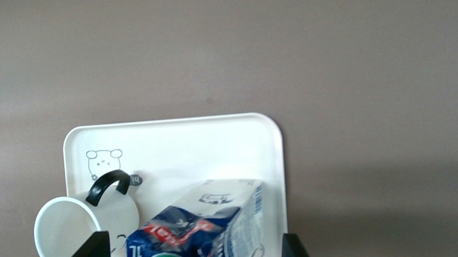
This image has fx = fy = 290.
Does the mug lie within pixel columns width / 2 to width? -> no
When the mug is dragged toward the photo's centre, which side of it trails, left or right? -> left
